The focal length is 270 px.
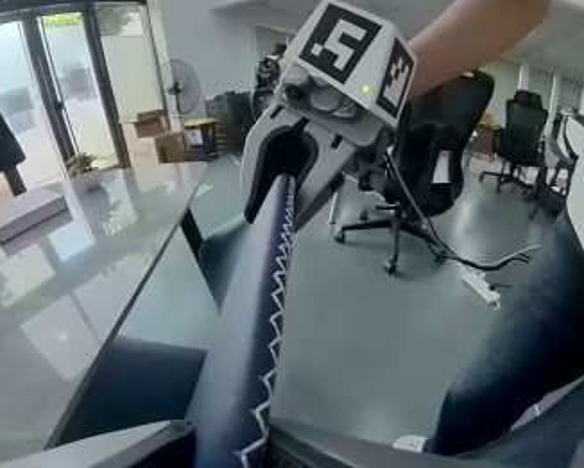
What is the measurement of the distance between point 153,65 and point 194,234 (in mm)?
4328

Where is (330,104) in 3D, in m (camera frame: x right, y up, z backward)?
(0.034, 0.105, -0.223)

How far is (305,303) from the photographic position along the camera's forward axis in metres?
1.32

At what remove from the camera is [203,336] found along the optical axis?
3.575 feet

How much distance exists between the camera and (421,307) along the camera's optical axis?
4.376ft

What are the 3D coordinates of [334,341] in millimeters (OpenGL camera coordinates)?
(195, -451, -1127)

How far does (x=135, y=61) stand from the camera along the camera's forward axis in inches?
132.45

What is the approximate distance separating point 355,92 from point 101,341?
11.10 inches

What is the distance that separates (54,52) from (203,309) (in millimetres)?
3829

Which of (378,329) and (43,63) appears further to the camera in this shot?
(43,63)

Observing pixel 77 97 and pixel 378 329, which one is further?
pixel 77 97

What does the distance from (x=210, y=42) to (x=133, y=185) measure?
15.807 ft

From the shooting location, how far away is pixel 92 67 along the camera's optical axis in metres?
2.84

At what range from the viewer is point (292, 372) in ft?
3.21

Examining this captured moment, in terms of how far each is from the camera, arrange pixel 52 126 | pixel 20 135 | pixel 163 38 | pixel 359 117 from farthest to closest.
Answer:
pixel 163 38 > pixel 52 126 > pixel 20 135 > pixel 359 117

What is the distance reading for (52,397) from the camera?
0.406 ft

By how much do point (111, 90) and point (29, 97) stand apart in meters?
1.16

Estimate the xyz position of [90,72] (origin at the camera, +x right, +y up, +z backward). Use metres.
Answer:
(-2.517, 2.364, -2.834)

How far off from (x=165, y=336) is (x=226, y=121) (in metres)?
3.86

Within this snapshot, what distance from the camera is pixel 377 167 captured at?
1.51 metres

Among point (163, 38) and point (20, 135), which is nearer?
point (20, 135)

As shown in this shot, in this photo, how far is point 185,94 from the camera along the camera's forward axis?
12.533 feet

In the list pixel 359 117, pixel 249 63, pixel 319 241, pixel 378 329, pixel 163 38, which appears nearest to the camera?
pixel 359 117
